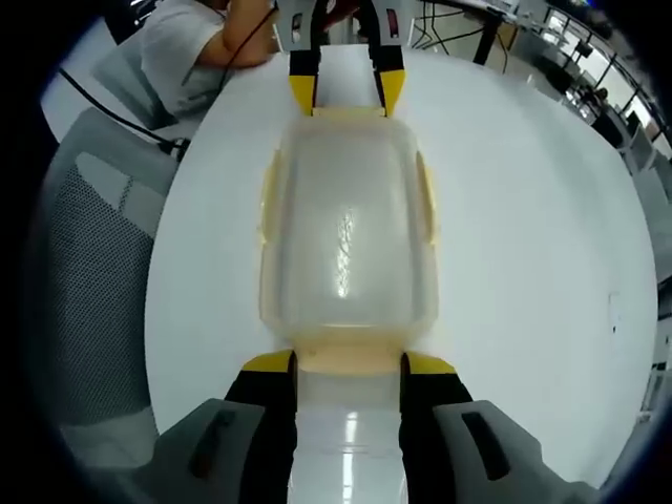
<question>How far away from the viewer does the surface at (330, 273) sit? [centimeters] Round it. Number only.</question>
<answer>14</answer>
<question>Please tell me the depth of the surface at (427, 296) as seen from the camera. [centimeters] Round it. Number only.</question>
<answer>15</answer>
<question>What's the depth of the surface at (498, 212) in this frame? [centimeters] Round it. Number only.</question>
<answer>17</answer>
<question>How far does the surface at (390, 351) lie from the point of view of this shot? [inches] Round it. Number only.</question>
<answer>5</answer>
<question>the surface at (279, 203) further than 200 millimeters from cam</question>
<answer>nope</answer>
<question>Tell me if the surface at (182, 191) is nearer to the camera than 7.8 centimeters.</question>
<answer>nope</answer>
